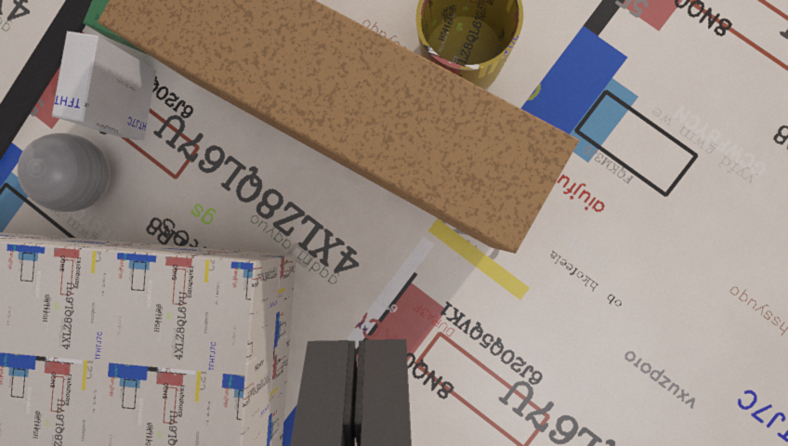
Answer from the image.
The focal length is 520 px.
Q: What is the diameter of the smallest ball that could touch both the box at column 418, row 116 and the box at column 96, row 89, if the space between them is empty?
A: 0.9 inches
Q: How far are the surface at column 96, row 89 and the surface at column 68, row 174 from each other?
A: 1.8 inches
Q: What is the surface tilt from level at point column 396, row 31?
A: 0°
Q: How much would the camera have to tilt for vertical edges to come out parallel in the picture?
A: 86°
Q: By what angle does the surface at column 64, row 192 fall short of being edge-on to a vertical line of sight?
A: 41°
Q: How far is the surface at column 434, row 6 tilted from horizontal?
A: 88°
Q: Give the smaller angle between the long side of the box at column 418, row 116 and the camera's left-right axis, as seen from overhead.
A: 29°
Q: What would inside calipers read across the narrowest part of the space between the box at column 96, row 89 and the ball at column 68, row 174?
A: 0.3 inches
